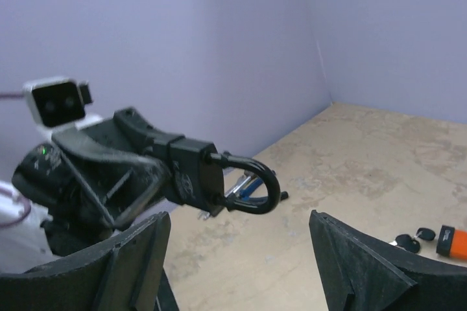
**Tell me the along-axis distance from the gripper's tips to the key at (425, 233). In centimetres, please. A rough figure will do.**
15 cm

**sideways offset the key at (425, 233) vs gripper
In centimetres, please. A rough figure will do.**
Right 28 cm

